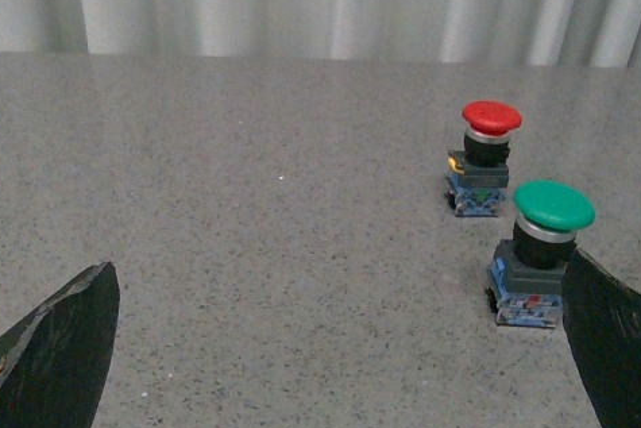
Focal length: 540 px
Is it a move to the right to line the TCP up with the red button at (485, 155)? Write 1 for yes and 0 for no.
1
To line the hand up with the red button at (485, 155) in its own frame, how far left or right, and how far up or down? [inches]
4.9 inches to the right, 4.0 inches down
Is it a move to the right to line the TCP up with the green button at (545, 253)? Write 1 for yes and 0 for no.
1
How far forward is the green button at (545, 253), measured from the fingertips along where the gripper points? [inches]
4.9 inches
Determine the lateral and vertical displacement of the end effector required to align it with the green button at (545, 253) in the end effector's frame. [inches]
4.7 inches to the right, 3.9 inches down
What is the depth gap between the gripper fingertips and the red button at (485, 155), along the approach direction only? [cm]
22.8 centimetres
